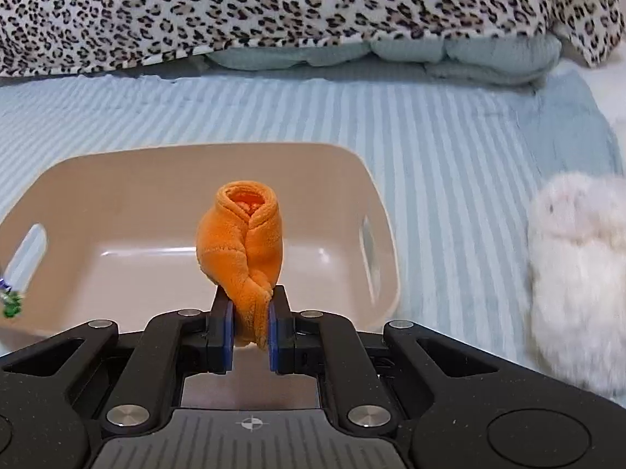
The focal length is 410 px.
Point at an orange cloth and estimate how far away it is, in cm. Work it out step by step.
Position in the image: (240, 244)
Endpoints: (239, 181), (239, 341)
Size in pixels = 341 - 181 = 160 px
True size ~ 5.3 cm
Distance from the camera = focal length * true size / size in pixels = 410 * 5.3 / 160 = 13.6 cm
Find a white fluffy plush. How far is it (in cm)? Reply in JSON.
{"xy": [589, 281], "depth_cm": 22.6}
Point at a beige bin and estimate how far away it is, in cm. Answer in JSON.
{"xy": [118, 216], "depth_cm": 39.6}
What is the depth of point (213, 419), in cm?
5.8
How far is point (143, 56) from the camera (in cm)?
69.7
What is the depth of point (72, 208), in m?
0.37
